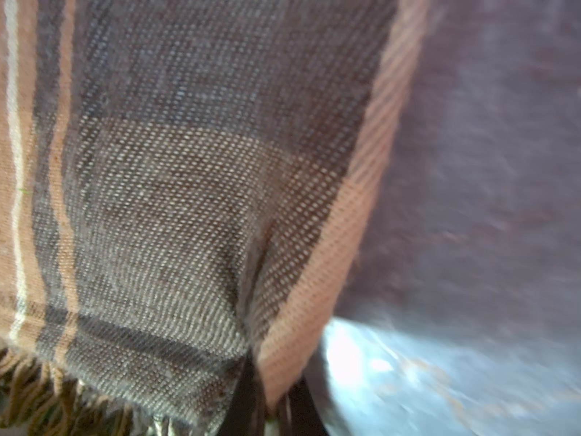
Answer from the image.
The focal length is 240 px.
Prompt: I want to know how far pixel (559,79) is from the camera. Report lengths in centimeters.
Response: 7.8 cm from the camera.

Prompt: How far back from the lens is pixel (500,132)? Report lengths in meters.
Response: I'd estimate 0.083 m.

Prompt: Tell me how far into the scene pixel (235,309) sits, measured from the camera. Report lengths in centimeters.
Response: About 9.5 cm.

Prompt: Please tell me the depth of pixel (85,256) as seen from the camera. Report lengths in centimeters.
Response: It's 8.9 cm away.

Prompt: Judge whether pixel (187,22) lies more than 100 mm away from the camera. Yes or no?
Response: no

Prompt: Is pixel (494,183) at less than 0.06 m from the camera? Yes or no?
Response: no

